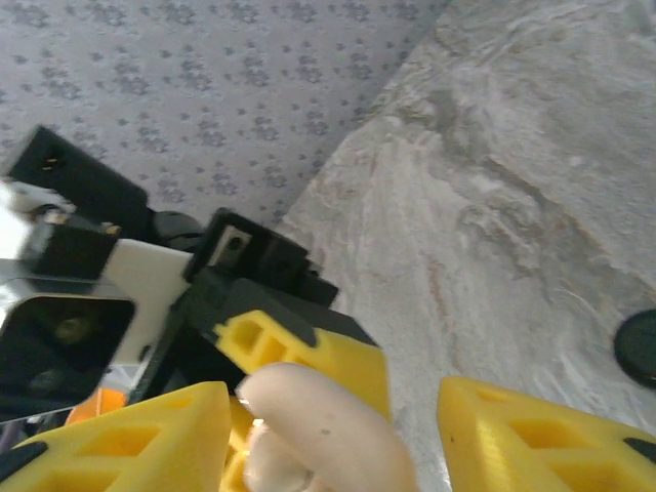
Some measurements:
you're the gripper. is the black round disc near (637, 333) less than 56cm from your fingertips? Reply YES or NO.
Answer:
YES.
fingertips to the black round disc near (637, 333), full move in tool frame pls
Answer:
18.7cm right; 8.2cm down; 12.7cm forward.
